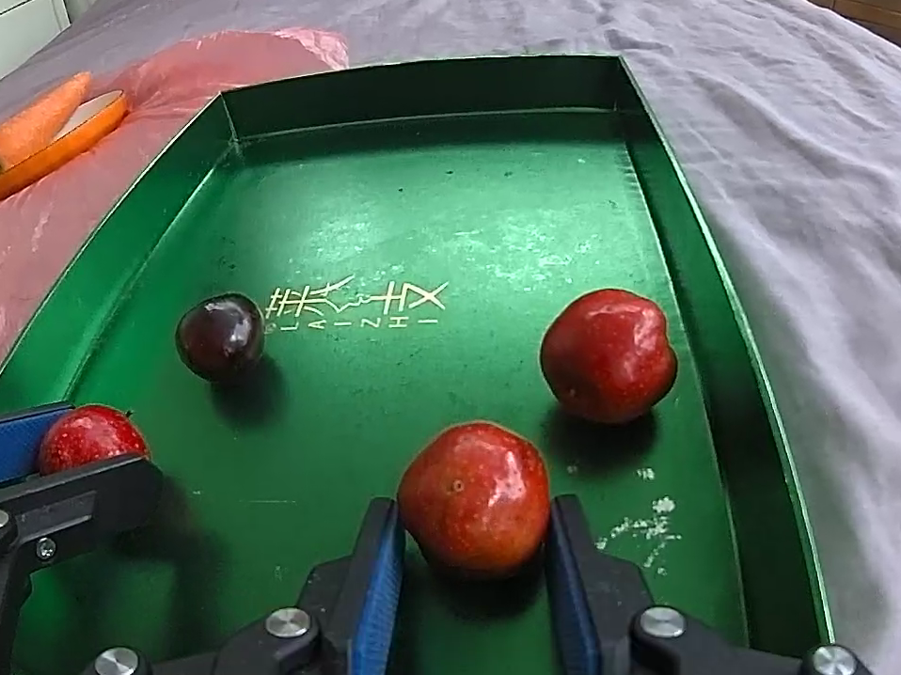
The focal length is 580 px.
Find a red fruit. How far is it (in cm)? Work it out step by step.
Location: (608, 358)
Endpoints: (589, 292), (624, 421)
Apparent size = √((624 − 589)² + (421 − 292)²) = 134 px
True size ≈ 3.3 cm
Depth = focal length × true size / apparent size = 580 × 3.3 / 134 = 14.3 cm
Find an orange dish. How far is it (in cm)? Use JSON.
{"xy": [101, 112], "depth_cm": 37.3}
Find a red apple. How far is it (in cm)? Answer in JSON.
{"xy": [90, 435], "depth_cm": 12.5}
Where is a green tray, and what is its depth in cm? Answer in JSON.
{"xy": [408, 218], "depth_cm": 22.2}
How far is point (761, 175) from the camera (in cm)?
21.3
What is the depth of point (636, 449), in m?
0.142
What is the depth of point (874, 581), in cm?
10.1
